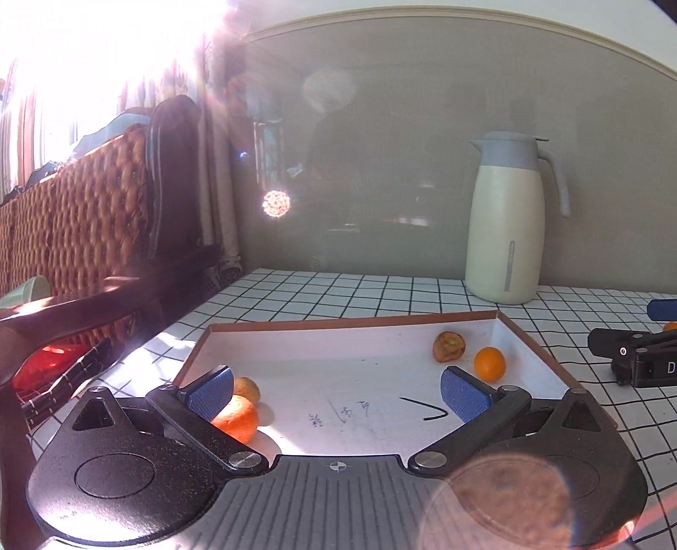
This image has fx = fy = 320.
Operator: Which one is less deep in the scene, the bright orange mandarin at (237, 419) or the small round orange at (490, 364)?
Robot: The bright orange mandarin is nearer.
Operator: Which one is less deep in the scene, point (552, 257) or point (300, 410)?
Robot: Point (300, 410) is nearer.
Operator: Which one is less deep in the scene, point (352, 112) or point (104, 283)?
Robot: Point (104, 283) is nearer.
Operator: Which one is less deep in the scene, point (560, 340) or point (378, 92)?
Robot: Point (560, 340) is nearer.
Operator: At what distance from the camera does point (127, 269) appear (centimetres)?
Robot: 46.3 cm, roughly.
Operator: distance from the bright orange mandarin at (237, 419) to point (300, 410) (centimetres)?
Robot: roughly 6.7 cm
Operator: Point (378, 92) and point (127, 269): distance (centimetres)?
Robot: Best guess: 56.4 cm.
